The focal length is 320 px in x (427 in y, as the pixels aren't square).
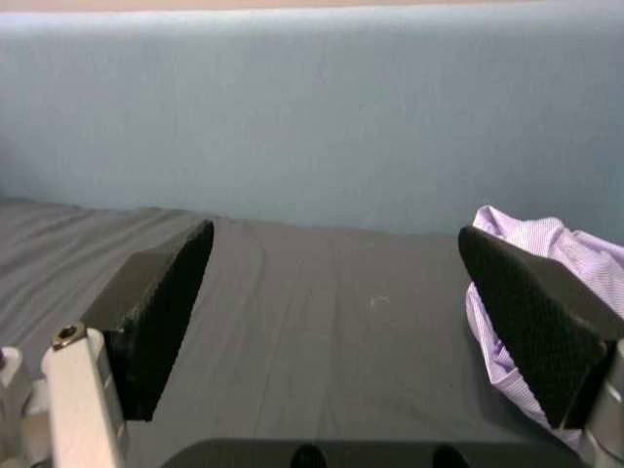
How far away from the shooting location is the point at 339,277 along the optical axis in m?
0.498

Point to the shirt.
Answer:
(578, 257)

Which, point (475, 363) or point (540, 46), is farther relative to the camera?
point (540, 46)

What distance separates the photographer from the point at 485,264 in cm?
11.0

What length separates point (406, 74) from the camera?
598mm

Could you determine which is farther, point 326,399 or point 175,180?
point 175,180

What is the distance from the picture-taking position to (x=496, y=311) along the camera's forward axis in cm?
10.5

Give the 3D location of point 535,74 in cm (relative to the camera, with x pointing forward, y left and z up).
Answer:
(56.8, -41.3, 22.0)

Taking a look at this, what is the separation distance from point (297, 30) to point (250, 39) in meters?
0.097

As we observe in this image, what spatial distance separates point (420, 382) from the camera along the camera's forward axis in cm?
35.5

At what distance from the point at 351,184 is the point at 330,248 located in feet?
0.516

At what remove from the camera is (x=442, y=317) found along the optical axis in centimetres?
43.2

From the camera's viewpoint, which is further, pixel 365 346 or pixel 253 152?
pixel 253 152

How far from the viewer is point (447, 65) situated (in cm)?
58.5

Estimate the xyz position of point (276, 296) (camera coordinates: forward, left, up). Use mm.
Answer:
(461, 47, -67)

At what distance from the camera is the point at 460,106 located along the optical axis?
0.601 meters

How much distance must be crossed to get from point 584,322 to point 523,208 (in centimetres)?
68.1

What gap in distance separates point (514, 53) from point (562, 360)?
63.4cm
